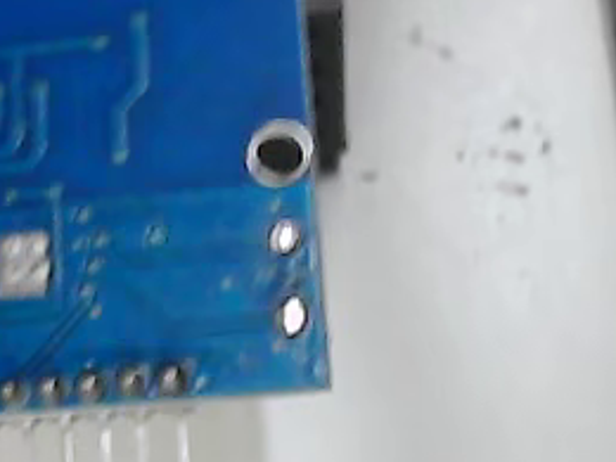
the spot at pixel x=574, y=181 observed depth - 30.1 cm
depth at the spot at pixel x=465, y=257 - 29.9 cm
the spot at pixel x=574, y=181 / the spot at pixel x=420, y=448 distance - 5.8 cm
